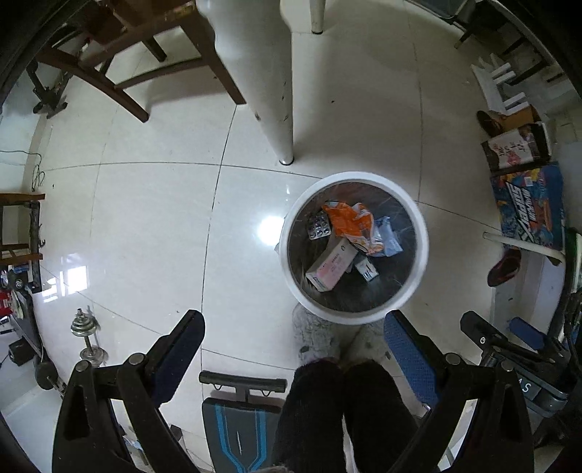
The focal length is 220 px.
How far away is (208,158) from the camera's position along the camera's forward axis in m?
0.599

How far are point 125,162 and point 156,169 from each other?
0.176m

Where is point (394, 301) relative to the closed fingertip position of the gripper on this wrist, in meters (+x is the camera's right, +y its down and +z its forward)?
(0.175, 0.058, 0.214)

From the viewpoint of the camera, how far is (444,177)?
1.876ft

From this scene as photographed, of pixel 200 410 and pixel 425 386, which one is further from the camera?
pixel 200 410

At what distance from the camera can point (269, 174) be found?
0.597 m

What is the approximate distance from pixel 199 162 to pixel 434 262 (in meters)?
0.790

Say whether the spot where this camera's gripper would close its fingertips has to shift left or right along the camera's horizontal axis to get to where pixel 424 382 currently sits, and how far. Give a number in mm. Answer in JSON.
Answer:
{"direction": "right", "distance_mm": 54}

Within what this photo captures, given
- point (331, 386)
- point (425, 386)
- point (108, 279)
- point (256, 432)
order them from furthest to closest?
point (108, 279) → point (256, 432) → point (331, 386) → point (425, 386)

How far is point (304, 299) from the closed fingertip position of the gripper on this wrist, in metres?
0.225

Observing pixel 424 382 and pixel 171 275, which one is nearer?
pixel 424 382

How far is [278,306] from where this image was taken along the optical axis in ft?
2.069

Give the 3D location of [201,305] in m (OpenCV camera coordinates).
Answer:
(-0.286, 0.184, 0.642)

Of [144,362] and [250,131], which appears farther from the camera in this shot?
[250,131]

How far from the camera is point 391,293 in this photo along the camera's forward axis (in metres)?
0.368

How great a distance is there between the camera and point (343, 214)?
41.7 centimetres

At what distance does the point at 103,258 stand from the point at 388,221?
967 mm

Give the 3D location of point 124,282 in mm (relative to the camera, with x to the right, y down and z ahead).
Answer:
(-622, 130, 649)

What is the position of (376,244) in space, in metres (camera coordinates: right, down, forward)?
(0.157, -0.005, 0.398)

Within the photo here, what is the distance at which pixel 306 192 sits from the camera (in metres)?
0.334

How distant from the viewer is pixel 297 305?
620 millimetres

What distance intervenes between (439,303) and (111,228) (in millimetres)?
1205

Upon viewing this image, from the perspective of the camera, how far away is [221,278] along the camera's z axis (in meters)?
0.630

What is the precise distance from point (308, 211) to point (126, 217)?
661mm

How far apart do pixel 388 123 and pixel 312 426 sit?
0.795 m

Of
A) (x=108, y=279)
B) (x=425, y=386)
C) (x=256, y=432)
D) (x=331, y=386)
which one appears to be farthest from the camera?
(x=108, y=279)

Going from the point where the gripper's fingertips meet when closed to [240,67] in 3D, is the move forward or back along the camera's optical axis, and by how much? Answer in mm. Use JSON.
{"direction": "forward", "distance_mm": 24}
